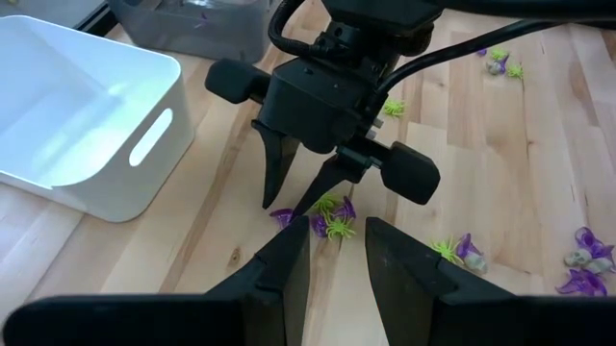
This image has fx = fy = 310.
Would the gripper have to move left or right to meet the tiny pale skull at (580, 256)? right
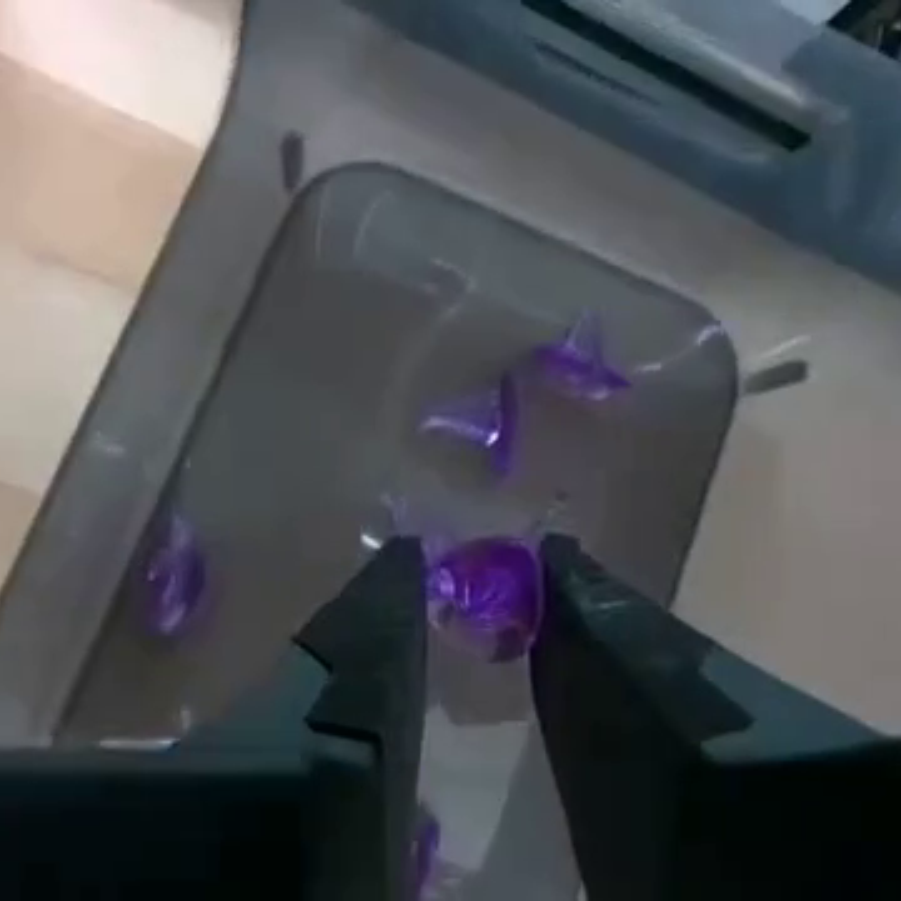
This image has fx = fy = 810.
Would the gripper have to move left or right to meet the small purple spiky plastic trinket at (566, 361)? right
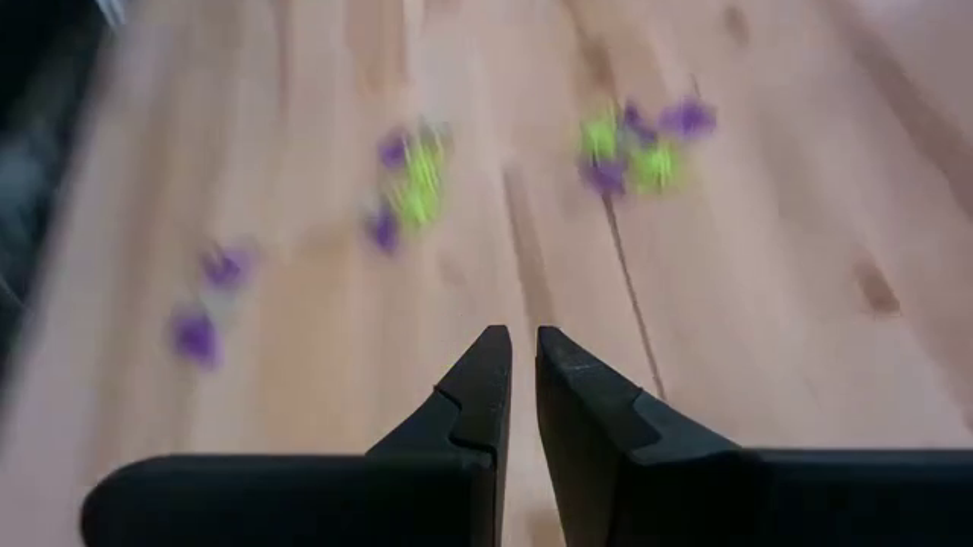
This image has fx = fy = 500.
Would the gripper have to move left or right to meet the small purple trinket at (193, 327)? left
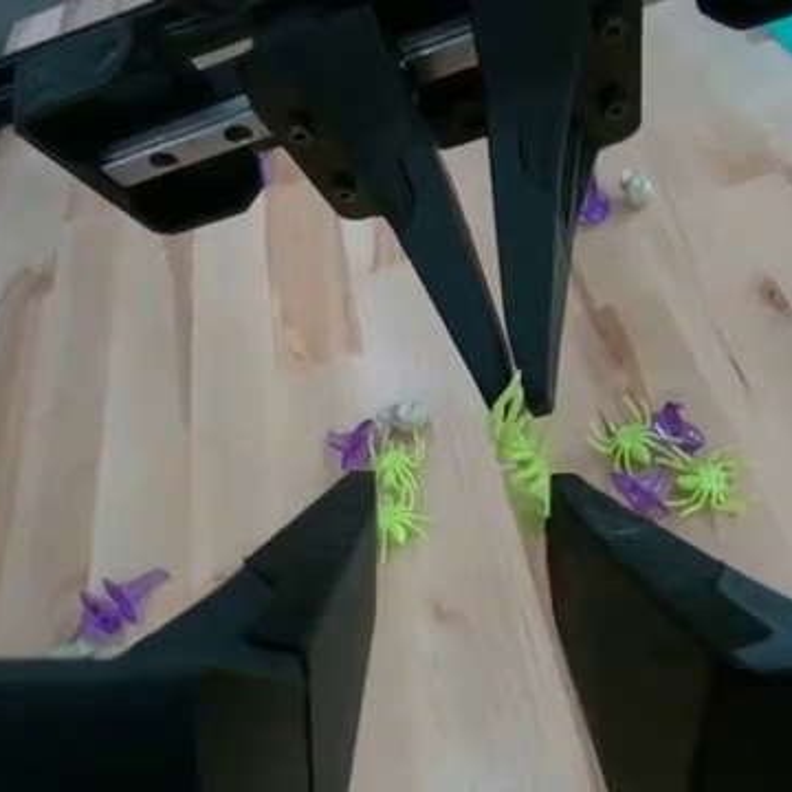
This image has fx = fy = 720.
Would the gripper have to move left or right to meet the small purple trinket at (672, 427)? right
